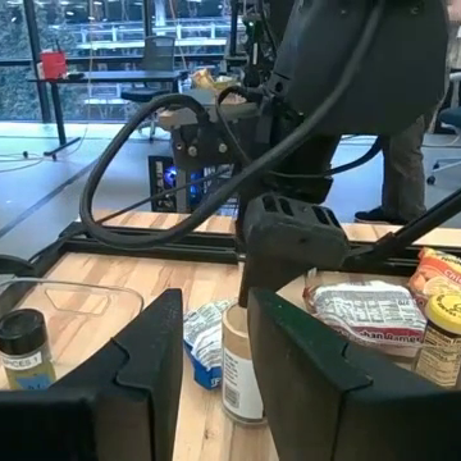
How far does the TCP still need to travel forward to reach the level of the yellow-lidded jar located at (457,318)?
roughly 222 millimeters

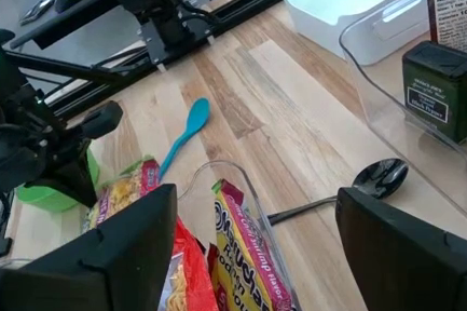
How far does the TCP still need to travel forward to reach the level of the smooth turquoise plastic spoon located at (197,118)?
roughly 396 millimeters

